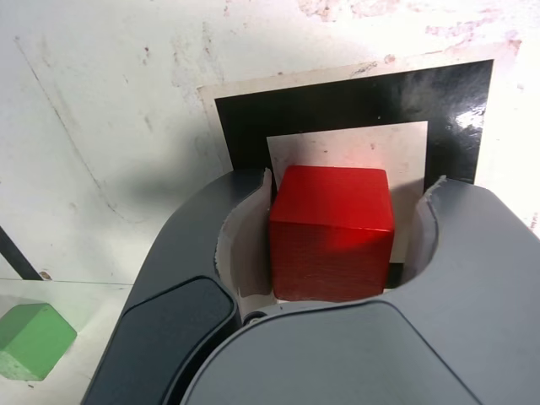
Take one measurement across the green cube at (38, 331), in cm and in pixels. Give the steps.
Physical size ~ 5.4 cm
Endpoints: (38, 304), (38, 380)
Size in pixels = 380 - 304 = 76 px
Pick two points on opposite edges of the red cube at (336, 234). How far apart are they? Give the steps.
Physical size ~ 3.9 cm
Endpoints: (269, 232), (393, 236)
Size in pixels = sqrt((393 - 269)**2 + (236 - 232)**2) = 124 px
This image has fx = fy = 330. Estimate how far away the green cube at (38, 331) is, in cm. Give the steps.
Depth = focal length * physical size / size in pixels = 330 * 5.4 / 76 = 23.4 cm
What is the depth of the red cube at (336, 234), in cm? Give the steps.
Depth = focal length * physical size / size in pixels = 330 * 3.9 / 124 = 10.4 cm
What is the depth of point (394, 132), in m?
0.124
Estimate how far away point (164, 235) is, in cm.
9.1
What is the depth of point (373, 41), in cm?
10.9
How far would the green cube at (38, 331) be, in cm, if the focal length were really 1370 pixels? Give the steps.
Depth = focal length * physical size / size in pixels = 1370 * 5.4 / 76 = 97.3 cm
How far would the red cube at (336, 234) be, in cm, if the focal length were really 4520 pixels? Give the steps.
Depth = focal length * physical size / size in pixels = 4520 * 3.9 / 124 = 142.2 cm
